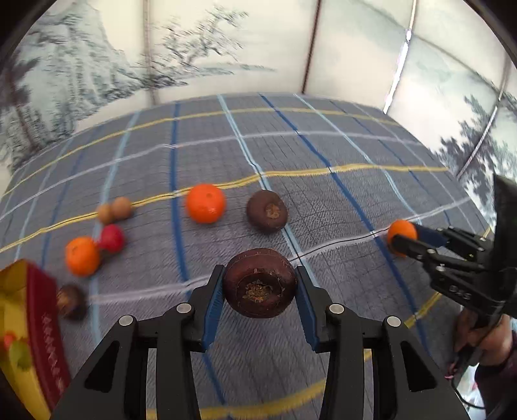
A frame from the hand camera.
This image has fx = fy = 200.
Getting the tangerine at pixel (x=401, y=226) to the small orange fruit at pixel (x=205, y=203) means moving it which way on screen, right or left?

left

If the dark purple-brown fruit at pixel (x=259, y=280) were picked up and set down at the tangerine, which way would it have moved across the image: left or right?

right

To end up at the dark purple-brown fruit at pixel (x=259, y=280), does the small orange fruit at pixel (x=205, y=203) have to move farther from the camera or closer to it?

closer

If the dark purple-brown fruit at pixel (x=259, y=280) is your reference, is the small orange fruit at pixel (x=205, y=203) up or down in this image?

up

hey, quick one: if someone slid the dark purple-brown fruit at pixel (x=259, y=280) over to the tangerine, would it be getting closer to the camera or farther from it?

farther

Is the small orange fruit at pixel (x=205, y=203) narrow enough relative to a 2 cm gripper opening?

no

